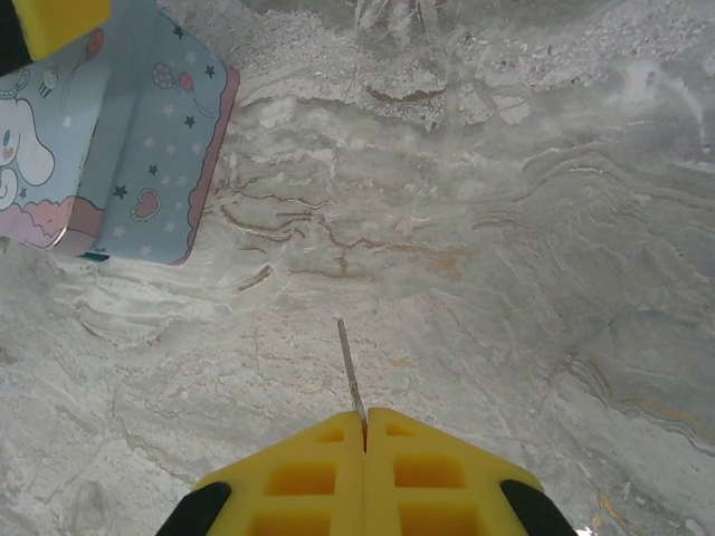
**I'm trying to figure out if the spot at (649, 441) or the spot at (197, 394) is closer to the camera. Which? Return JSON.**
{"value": "spot at (649, 441)"}

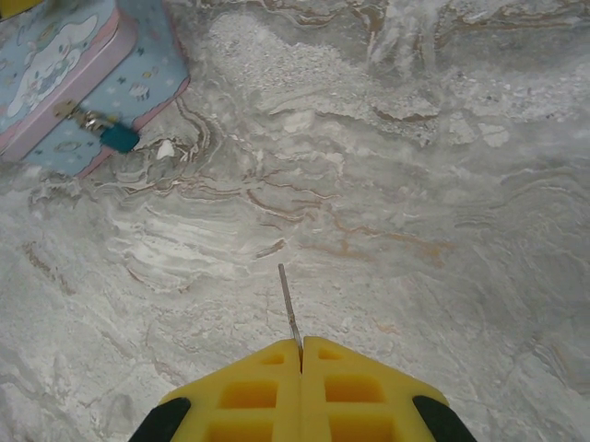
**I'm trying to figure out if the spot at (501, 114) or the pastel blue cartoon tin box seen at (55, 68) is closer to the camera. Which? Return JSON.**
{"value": "spot at (501, 114)"}

